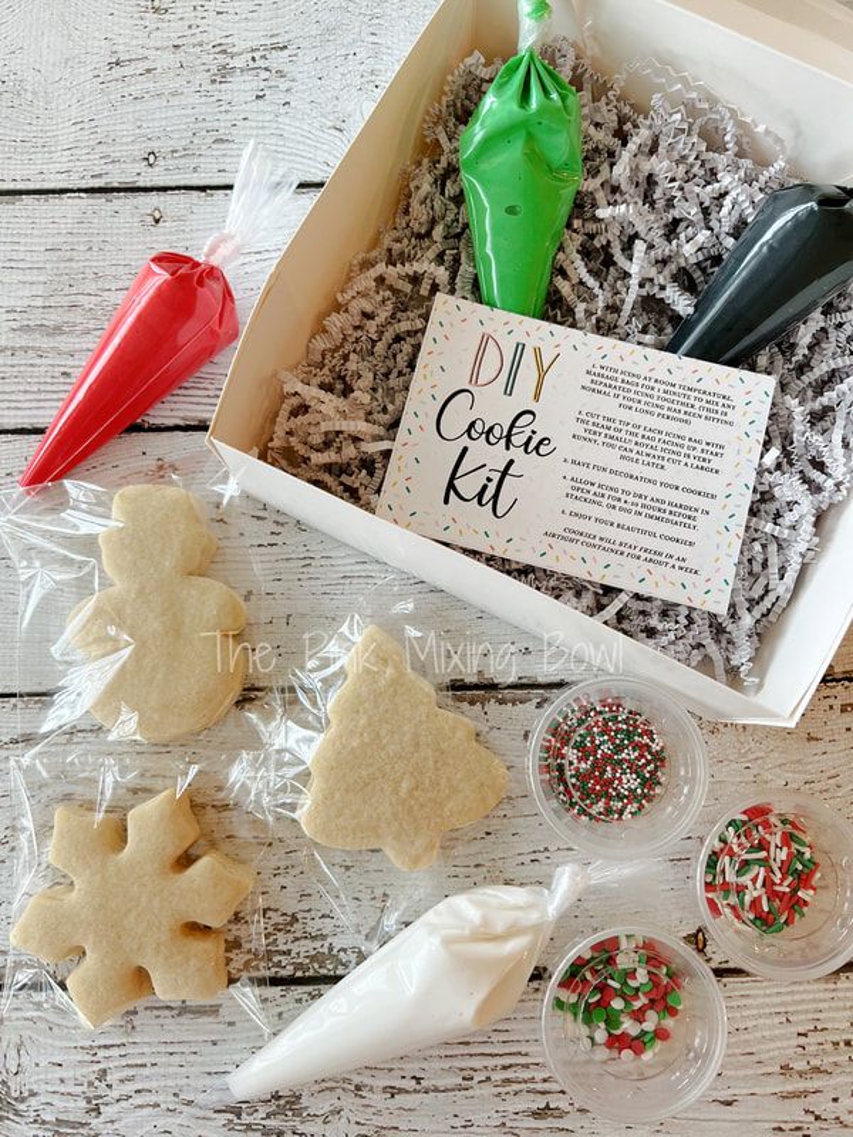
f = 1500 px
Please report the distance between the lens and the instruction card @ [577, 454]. 508mm
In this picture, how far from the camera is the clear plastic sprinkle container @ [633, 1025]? 520mm
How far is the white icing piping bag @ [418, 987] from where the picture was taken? 490mm
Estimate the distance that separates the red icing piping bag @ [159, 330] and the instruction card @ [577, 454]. 148mm
